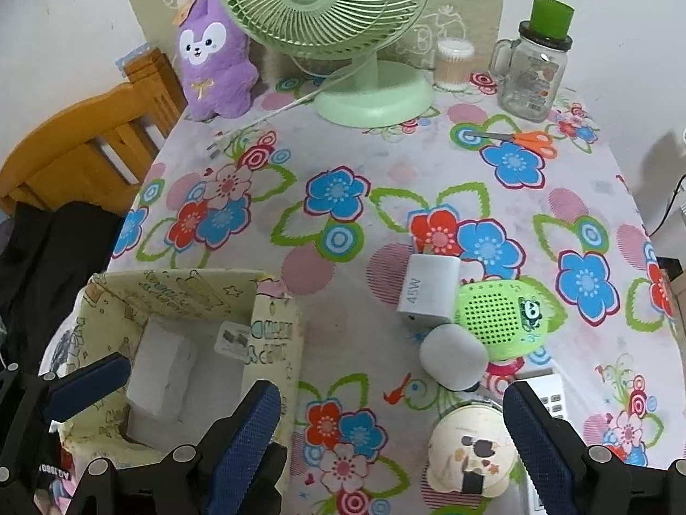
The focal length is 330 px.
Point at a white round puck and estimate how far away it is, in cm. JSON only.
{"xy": [453, 357], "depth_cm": 25.3}
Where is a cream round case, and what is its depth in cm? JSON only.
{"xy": [471, 447], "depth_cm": 24.1}
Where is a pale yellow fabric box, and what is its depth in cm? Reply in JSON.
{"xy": [275, 327], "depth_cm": 21.1}
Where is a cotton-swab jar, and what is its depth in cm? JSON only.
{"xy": [453, 63], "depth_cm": 38.6}
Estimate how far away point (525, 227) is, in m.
0.328
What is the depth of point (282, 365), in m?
0.223
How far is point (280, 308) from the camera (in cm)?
22.2
